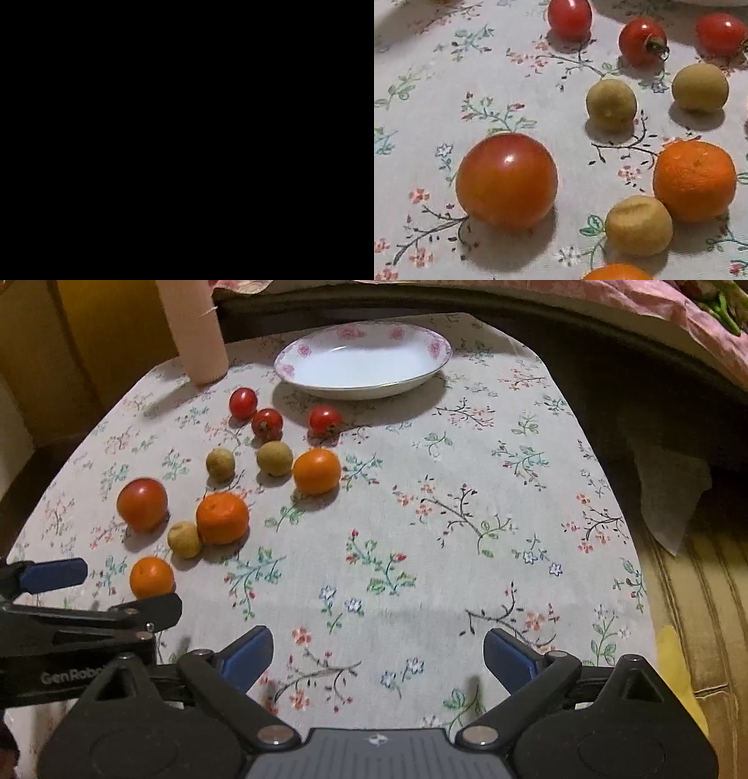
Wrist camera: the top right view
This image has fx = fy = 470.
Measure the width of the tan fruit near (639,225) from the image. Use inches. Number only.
1

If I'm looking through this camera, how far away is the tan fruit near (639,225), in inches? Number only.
7

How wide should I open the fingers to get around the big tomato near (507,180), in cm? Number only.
4

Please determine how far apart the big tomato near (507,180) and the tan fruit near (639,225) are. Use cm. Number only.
5

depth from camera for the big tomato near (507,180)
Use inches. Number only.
7

